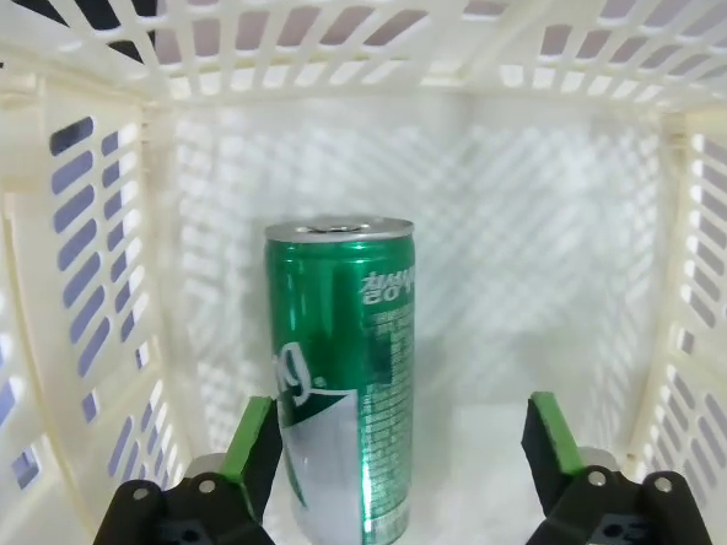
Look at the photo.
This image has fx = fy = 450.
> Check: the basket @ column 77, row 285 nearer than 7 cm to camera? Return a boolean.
False
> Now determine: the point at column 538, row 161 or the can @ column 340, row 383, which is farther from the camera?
point at column 538, row 161
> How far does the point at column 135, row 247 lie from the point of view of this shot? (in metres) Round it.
0.16
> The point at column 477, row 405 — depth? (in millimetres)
194
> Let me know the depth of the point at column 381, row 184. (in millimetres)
171
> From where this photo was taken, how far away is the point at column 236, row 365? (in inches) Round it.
7
